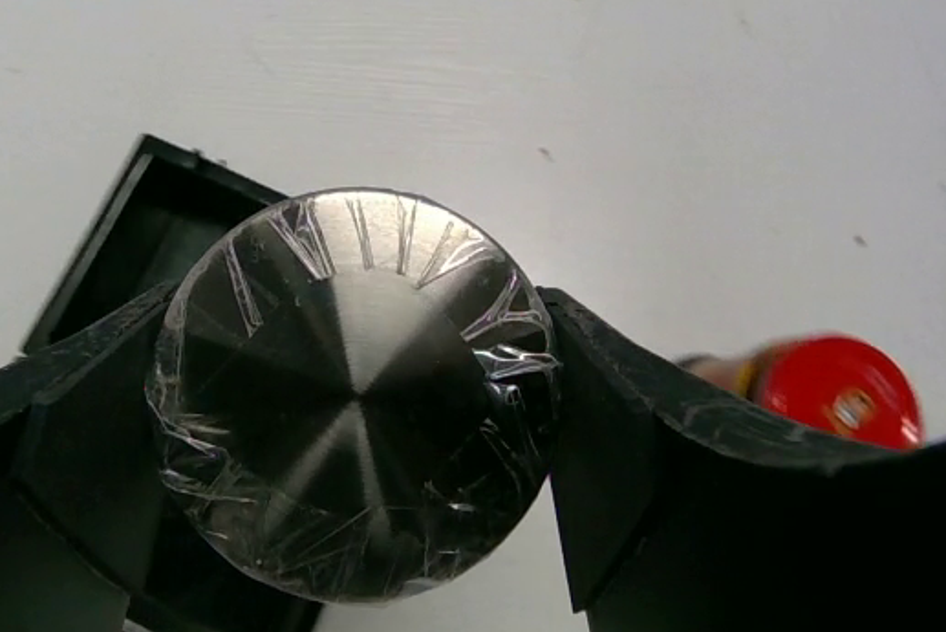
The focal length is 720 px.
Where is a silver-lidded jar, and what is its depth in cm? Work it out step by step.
Location: (352, 389)
Edge pixels: (320, 192), (391, 598)
Size in pixels = √((391 − 320)² + (598 − 192)²) = 412 px
Actual size ≈ 6.5 cm
Depth = focal length × actual size ÷ size in pixels = 720 × 6.5 ÷ 412 = 11.4 cm
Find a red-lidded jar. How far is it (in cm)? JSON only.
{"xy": [831, 380], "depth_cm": 28.9}
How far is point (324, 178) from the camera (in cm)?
44.1
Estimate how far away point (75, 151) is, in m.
0.436
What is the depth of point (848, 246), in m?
0.449
